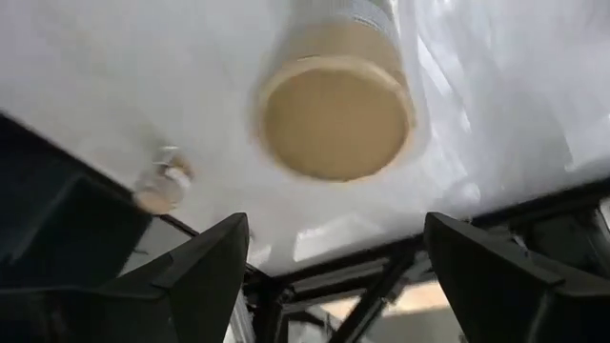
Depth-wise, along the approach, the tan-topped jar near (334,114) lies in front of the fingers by 1.5 centimetres.
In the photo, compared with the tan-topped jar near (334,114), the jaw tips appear lower.
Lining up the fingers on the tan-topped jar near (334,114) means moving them 0.2 centimetres to the left and 3.6 centimetres up.
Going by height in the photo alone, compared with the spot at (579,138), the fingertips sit lower.
